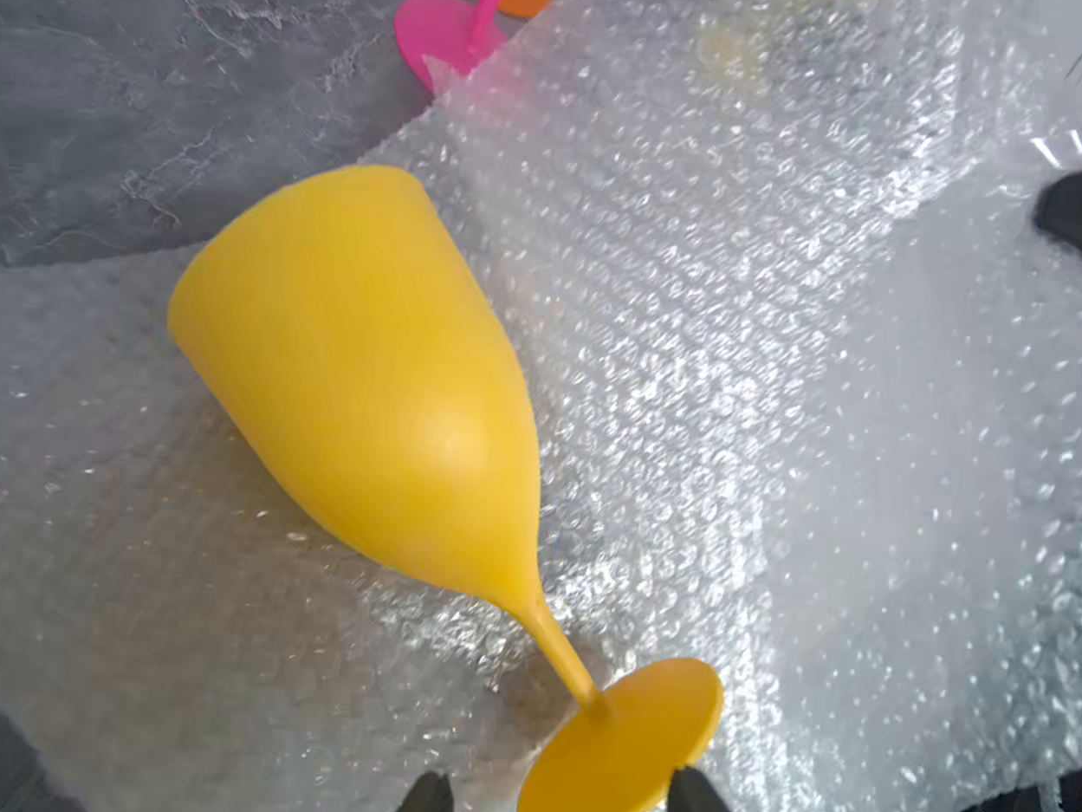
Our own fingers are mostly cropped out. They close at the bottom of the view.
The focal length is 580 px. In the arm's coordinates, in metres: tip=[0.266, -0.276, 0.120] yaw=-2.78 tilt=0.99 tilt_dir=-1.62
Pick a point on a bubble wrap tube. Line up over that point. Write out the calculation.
Bubble wrap tube: at (1005, 513)
Spot straight below the gripper: (380, 764)
Gap right in the image ~ 0.151 m
Gap up in the image ~ 0.066 m
Image right, in the arm's axes = (cos(yaw), sin(yaw)) = (cos(-2.78), sin(-2.78)) = (-0.935, -0.354)
Image up, in the arm's axes = (-sin(yaw), cos(yaw)) = (0.354, -0.935)
Move = gap right * image right + gap up * image up = 0.151 * (-0.935, -0.354) + 0.066 * (0.354, -0.935) = (-0.118, -0.115) m
Target = tip + move = (0.266, -0.276) + (-0.118, -0.115) = (0.148, -0.391) m
Distance to move = sqrt((-0.118)**2 + (-0.115)**2) = 0.165 m
Lined up before moving (within 0.02 m)? 0.165 >= 0.02, so no
